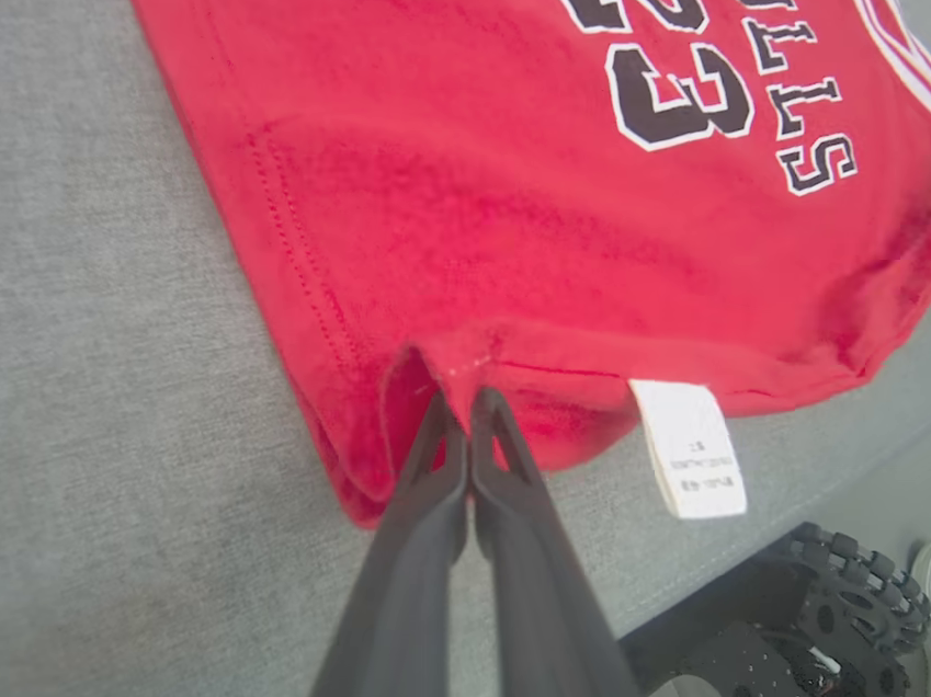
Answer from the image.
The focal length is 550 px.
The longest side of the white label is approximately 3.1 centimeters.
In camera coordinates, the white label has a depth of 11.5 centimeters.
